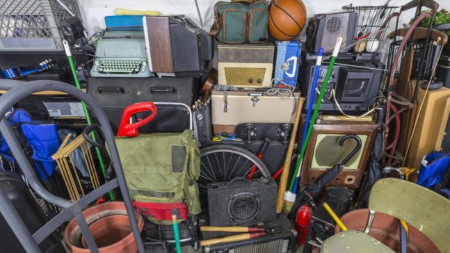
From where the picture was taken, the black hard suitcase at [144, 93] is about 1.74m away.
The span of the green backpack at [162, 174] from edge to edge is 0.38m.
distance from the vintage television set at [344, 85] to the green backpack at [162, 174] is roughly 1.07m
Lengthwise, the vintage television set at [344, 85] comes in at around 0.45m.
